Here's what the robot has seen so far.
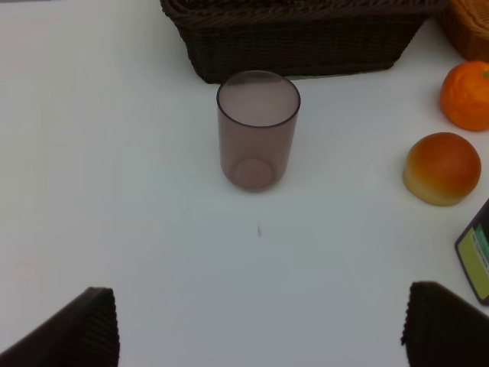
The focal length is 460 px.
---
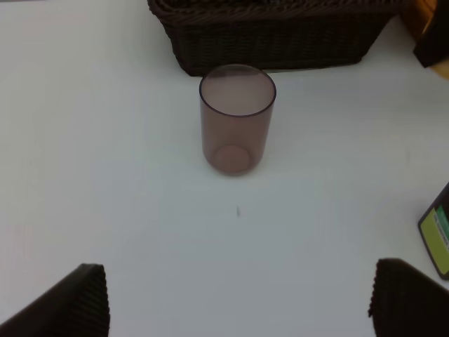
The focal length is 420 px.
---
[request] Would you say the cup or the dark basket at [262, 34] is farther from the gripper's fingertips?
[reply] The dark basket.
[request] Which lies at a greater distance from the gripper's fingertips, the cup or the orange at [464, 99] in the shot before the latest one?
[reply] The orange.
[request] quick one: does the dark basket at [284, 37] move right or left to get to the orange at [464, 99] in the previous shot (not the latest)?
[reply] Right.
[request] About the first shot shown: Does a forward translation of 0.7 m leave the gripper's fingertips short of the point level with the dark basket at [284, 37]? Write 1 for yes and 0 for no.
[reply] 0
